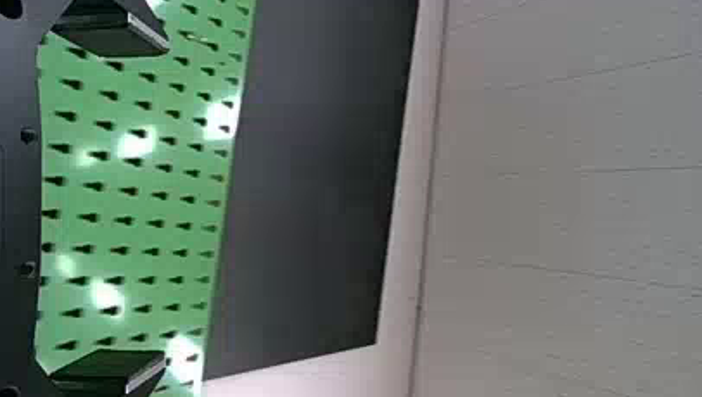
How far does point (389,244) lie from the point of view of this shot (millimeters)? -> 1252
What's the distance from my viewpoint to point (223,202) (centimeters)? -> 73.7
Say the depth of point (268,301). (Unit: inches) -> 35.3
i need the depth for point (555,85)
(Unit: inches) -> 45.4
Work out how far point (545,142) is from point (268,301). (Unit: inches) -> 37.1
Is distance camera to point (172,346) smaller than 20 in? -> No.
